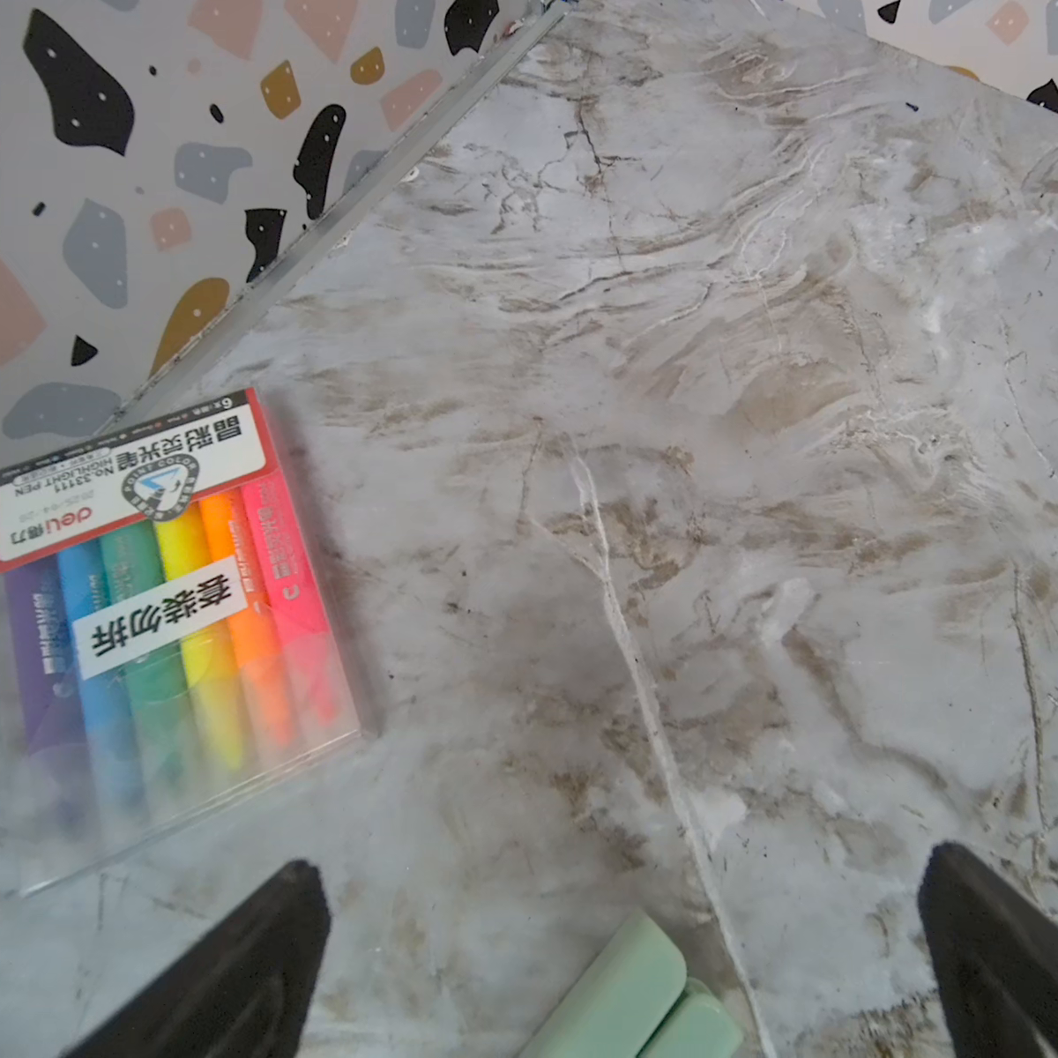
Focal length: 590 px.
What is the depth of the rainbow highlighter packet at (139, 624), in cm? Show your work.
Real size ≈ 13.3 cm
Edges: (80, 443), (201, 812)
Apparent size = √((201 − 80)² + (812 − 443)²) = 388 px
Depth = focal length × real size ÷ apparent size = 590 × 13.3 ÷ 388 = 20.2 cm
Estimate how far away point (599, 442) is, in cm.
24.5
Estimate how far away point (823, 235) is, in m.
0.296
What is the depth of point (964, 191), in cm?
31.5
